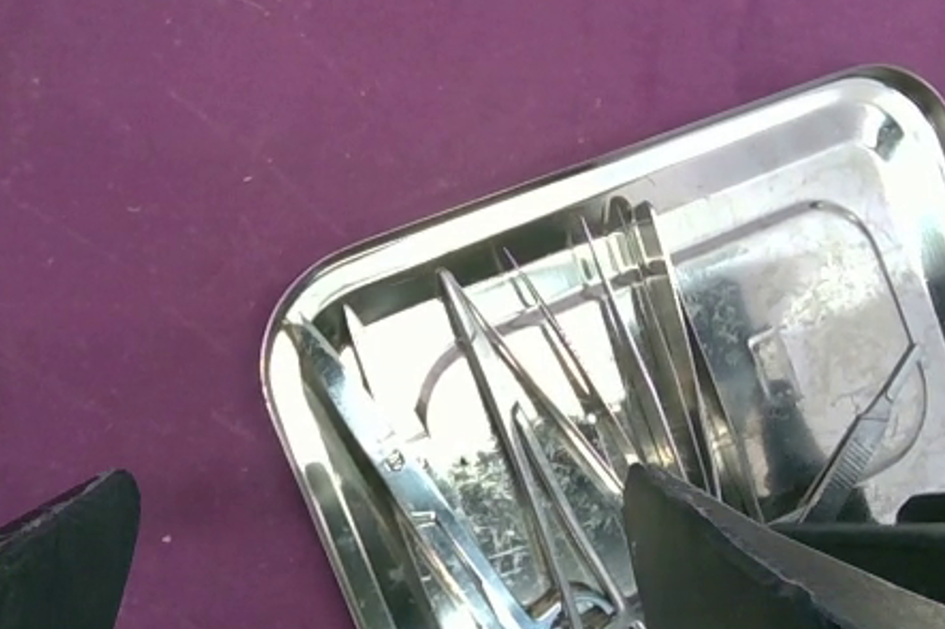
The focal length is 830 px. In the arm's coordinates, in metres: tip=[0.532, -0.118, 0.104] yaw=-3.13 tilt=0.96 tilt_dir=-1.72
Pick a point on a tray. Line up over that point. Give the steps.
Tray: pixel (739, 271)
Going straight down, the gripper lands at: (326, 461)
Gap right in the picture ≈ 0.131 m
Gap up in the picture ≈ 0.059 m
Picture right, in the arm's axes = (cos(yaw), sin(yaw)) = (cos(-3.13), sin(-3.13)) = (-1.000, -0.012)
Picture up, in the arm's axes = (-sin(yaw), cos(yaw)) = (0.012, -1.000)
Move = gap right × picture right + gap up × picture up = 0.131 × (-1.000, -0.012) + 0.059 × (0.012, -1.000) = (-0.130, -0.061) m
New position = tip + move = (0.532, -0.118) + (-0.130, -0.061) = (0.402, -0.179) m
Length of the move = √((-0.130)² + (-0.061)²) = 0.144 m
Lined up before the move (within 0.02 m)? 0.144 ≥ 0.02, so no
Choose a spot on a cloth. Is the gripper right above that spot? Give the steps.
Cloth: pixel (75, 79)
Going straight down, the gripper lands at: (326, 461)
Gap right in the picture ≈ -0.069 m
Gap up in the picture ≈ 0.101 m
Picture right, in the arm's axes = (cos(yaw), sin(yaw)) = (cos(-3.13), sin(-3.13)) = (-1.000, -0.012)
Picture up, in the arm's axes = (-sin(yaw), cos(yaw)) = (0.012, -1.000)
Move = gap right × picture right + gap up × picture up = -0.069 × (-1.000, -0.012) + 0.101 × (0.012, -1.000) = (0.070, -0.100) m
New position = tip + move = (0.532, -0.118) + (0.070, -0.100) = (0.602, -0.218) m
Length of the move = √(0.070² + (-0.100)²) = 0.122 m
Lined up (within 0.02 m)? 0.122 ≥ 0.02, so no
